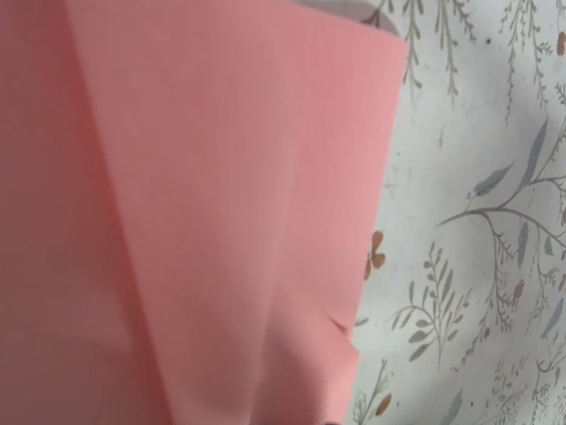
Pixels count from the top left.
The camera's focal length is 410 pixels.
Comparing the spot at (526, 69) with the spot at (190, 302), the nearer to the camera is the spot at (190, 302).
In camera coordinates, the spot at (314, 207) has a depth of 8.7 centimeters.
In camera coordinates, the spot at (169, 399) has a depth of 7.5 centimeters.
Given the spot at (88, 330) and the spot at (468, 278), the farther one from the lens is the spot at (468, 278).
